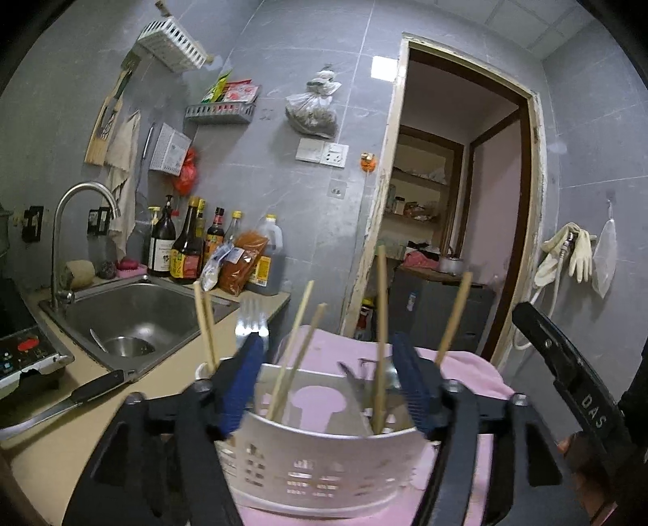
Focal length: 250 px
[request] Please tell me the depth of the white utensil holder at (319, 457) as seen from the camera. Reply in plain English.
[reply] The camera sees the white utensil holder at (319, 457) at a depth of 124 mm.
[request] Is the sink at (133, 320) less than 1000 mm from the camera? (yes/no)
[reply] Yes.
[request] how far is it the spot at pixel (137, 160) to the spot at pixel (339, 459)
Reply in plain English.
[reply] The distance separating the spot at pixel (137, 160) and the spot at pixel (339, 459) is roughly 875 mm.
